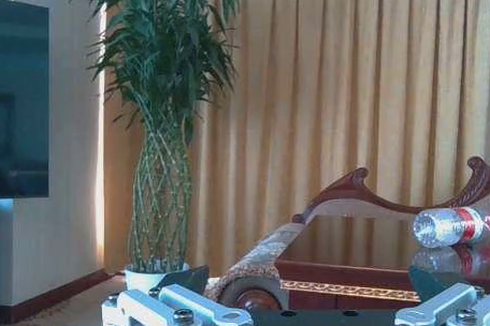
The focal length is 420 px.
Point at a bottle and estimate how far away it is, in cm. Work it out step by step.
Position in the image: (454, 226)
Edge pixels: (455, 208), (458, 244)
Apparent size = sqrt((458 - 455)^2 + (244 - 208)^2) = 36 px
Physical size: about 6.1 cm
Distance = focal length * physical size / apparent size = 420 * 6.1 / 36 = 71.2 cm
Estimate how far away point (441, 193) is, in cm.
259.6
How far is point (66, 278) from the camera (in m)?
2.643
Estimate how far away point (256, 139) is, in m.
2.797
